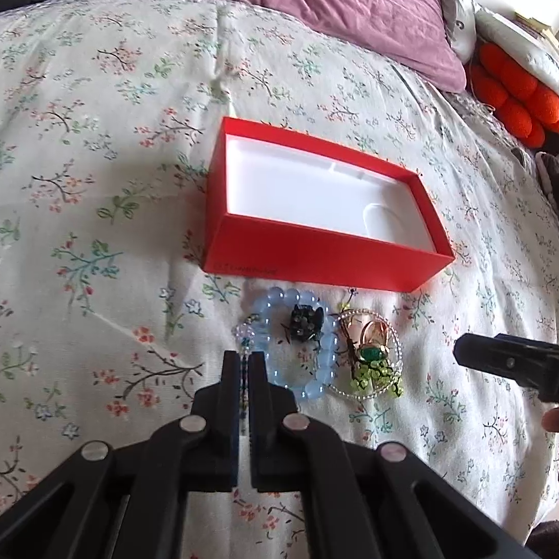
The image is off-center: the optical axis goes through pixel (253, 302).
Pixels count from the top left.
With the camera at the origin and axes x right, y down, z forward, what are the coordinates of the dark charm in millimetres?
40, 24, 197
